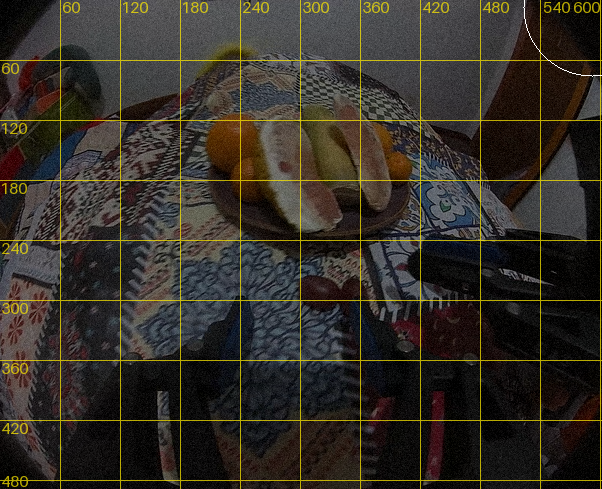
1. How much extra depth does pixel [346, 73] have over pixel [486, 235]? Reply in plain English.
by 26.5 cm
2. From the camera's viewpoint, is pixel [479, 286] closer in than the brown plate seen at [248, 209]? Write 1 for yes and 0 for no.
1
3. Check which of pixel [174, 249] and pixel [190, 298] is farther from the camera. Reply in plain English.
Looks like pixel [174, 249].
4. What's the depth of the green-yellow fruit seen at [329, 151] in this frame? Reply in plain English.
Approximately 18.1 cm.
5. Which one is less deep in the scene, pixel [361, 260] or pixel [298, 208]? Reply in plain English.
Pixel [298, 208] sits closer.
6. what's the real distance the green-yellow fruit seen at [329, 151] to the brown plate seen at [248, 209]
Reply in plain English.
approx 8.2 cm
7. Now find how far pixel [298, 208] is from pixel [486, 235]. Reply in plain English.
Roughly 21.3 cm.
